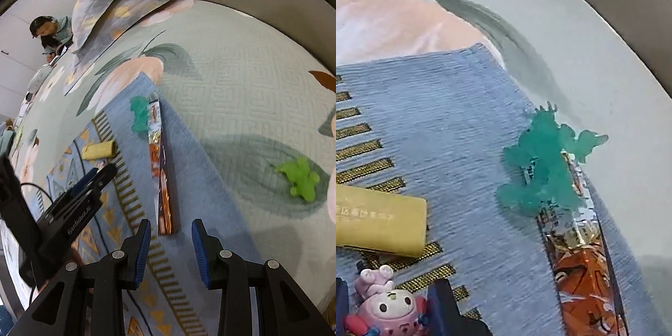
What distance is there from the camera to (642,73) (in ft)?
1.215

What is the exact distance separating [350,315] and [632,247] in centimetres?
16.5

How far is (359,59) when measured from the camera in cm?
17.9

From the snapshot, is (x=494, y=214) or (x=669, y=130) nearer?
(x=494, y=214)

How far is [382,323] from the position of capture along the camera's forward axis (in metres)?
0.099

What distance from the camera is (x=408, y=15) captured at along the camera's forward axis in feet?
0.757

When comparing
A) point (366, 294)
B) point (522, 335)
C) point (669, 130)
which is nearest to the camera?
point (366, 294)

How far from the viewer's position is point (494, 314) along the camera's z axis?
13.4 cm

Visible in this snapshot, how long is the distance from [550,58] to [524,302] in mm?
208

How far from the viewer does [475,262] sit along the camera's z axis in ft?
0.467

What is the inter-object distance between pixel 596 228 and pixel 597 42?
0.824 feet

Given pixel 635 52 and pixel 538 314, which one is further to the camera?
pixel 635 52

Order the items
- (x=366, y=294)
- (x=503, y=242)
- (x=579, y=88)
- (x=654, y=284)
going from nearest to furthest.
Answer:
(x=366, y=294) < (x=503, y=242) < (x=654, y=284) < (x=579, y=88)

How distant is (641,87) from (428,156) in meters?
0.271

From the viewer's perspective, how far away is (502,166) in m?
0.178

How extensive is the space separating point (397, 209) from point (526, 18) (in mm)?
252

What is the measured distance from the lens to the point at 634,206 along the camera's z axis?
231 mm

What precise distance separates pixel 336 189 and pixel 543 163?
0.296ft

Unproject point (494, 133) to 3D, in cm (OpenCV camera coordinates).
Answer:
(-0.5, -1.8, 18.8)

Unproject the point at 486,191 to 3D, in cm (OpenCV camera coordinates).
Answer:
(-0.8, 1.0, 16.5)

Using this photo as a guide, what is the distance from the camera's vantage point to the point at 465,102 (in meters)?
0.190

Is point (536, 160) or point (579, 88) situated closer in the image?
point (536, 160)

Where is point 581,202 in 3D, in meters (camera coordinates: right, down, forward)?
(0.037, 0.015, 0.169)
